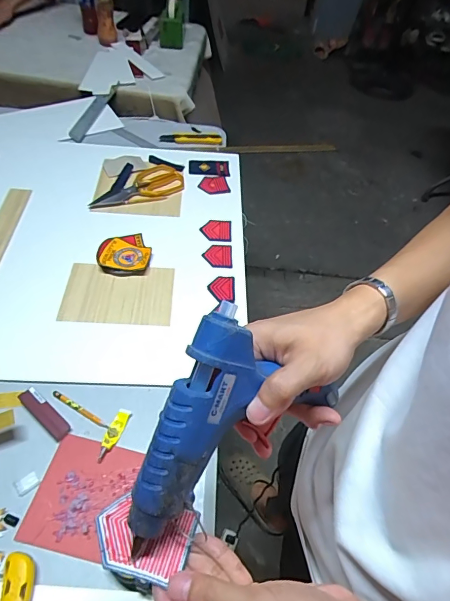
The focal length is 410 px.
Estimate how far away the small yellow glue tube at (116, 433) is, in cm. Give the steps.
Edge pixels: (126, 410), (98, 462)
True span parallel to the image plane: about 8.7 cm
Span in the image = sqrt((126 - 98)^2 + (462 - 410)^2) = 59 px
Distance = focal length * true span / span in the image = 410 * 8.7 / 59 = 60.5 cm
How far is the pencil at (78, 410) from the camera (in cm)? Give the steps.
Edge pixels: (53, 392), (107, 428)
True span parallel to the image plane: about 9.9 cm
Span in the image = sqrt((107 - 53)^2 + (428 - 392)^2) = 65 px
Distance = focal length * true span / span in the image = 410 * 9.9 / 65 = 62.4 cm
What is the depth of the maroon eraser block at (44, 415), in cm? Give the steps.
Edge pixels: (23, 391), (65, 436)
True span parallel to the image plane: about 9.1 cm
Span in the image = sqrt((65 - 23)^2 + (436 - 391)^2) = 62 px
Distance = focal length * true span / span in the image = 410 * 9.1 / 62 = 60.2 cm
